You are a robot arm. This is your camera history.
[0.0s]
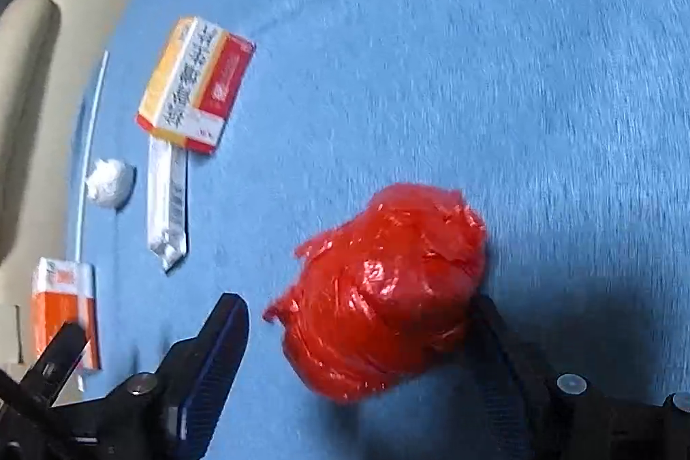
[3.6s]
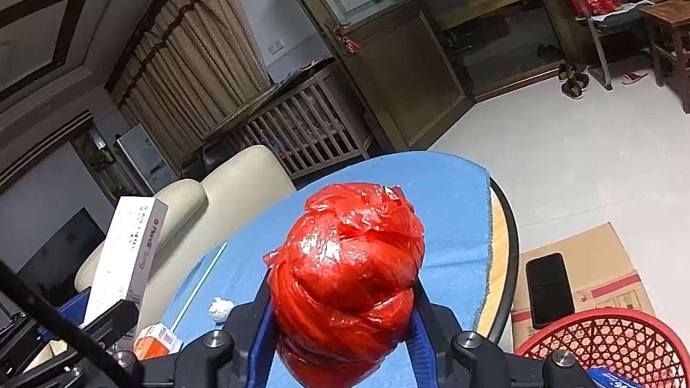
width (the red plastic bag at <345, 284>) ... 0.045 metres.
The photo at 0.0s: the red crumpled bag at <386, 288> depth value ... 0.108 metres.
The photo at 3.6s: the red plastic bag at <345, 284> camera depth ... 0.087 metres.
